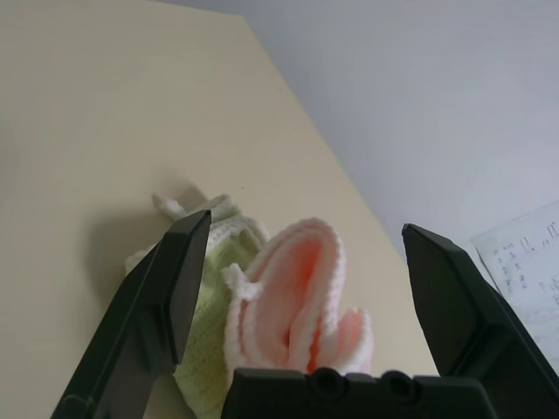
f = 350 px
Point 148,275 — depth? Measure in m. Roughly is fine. 0.08
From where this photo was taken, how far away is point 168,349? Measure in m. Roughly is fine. 0.08
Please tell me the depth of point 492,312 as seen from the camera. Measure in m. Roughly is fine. 0.08
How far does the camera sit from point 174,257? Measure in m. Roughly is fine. 0.09
